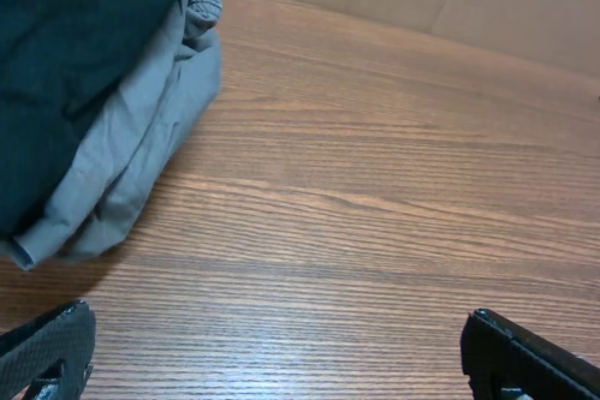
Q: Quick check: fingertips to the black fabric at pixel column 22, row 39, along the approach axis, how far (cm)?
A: Estimated 8.5 centimetres.
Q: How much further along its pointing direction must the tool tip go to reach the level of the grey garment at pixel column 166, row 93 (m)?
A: About 0.143 metres along the axis.
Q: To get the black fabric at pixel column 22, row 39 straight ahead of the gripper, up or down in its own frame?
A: Shift up.
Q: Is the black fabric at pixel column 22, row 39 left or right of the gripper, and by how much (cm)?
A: Best guess: 9.8 centimetres left.
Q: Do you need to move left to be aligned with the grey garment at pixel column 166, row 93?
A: yes
